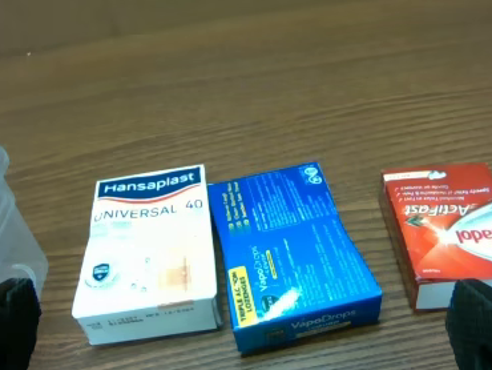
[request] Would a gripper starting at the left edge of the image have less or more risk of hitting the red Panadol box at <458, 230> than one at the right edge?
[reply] Less.
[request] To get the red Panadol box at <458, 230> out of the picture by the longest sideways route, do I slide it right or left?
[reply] Left.
